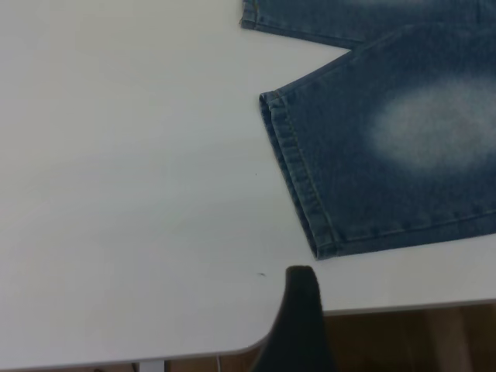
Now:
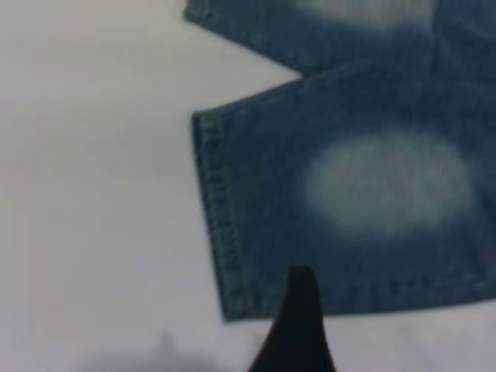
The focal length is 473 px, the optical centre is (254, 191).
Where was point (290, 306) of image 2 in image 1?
on the gripper
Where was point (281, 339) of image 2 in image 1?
on the gripper
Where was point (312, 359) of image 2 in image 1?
on the gripper
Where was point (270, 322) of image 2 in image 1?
[357, 255]
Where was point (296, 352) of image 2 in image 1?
on the gripper
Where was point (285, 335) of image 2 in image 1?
on the gripper
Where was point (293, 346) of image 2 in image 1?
on the gripper
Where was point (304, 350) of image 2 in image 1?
on the gripper
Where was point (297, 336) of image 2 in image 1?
on the gripper
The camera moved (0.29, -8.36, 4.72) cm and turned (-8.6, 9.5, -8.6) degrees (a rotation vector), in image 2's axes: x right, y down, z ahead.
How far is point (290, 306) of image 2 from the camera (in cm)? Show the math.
In image 1: it moves with the camera, so can't triangulate
Depth ≈ 10.3 cm
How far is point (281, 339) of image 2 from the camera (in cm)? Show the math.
In image 1: it moves with the camera, so can't triangulate
Depth ≈ 9.0 cm
